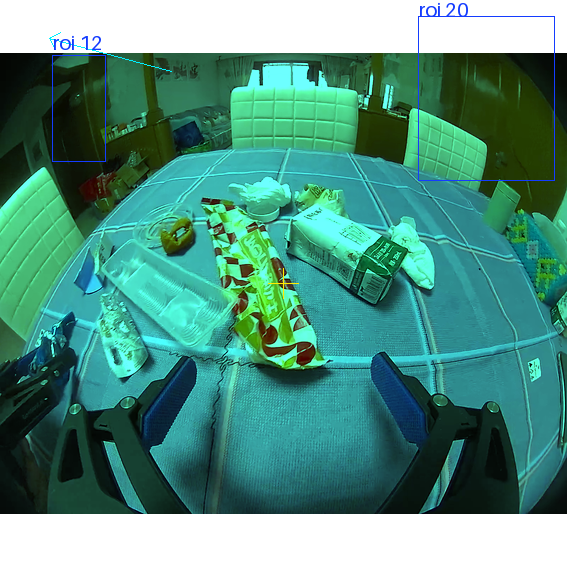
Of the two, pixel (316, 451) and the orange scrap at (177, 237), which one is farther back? the orange scrap at (177, 237)
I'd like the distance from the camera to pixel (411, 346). 150 mm
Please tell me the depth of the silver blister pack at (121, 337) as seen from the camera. 149 mm
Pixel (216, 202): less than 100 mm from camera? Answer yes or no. no
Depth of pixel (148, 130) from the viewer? 1368 mm
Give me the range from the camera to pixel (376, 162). 437 mm
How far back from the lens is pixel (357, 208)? 275 mm
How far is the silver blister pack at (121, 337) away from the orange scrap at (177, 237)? 121 mm
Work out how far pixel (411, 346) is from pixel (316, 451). 108 mm
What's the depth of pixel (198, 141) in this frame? 2035 mm
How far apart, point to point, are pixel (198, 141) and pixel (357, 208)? 2722 mm
